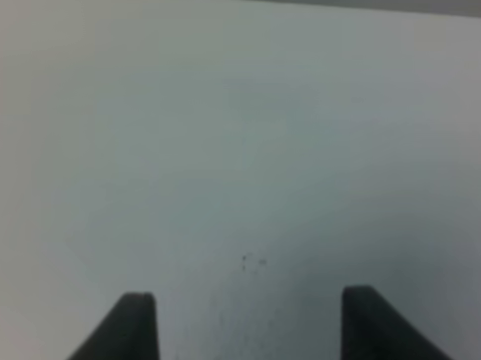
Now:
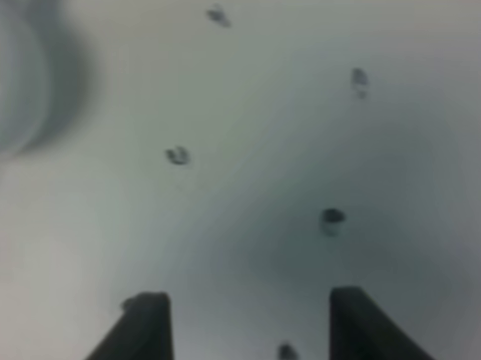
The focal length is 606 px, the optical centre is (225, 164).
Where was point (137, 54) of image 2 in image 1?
out of view
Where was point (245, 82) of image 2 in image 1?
out of view
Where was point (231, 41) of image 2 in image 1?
out of view
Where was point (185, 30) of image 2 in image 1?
out of view
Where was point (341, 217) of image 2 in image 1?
out of view
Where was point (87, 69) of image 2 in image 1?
out of view
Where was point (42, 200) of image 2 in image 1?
out of view
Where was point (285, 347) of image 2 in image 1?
out of view
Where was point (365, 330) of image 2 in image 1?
on the gripper
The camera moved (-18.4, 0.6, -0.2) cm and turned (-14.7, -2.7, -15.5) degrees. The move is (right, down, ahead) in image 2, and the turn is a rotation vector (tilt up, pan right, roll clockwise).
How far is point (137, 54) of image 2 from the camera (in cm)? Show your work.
Match in image 1: out of view, so can't triangulate
Depth ≈ 28.5 cm
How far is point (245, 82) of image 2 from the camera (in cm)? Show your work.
Match in image 1: out of view, so can't triangulate
Depth ≈ 28.8 cm
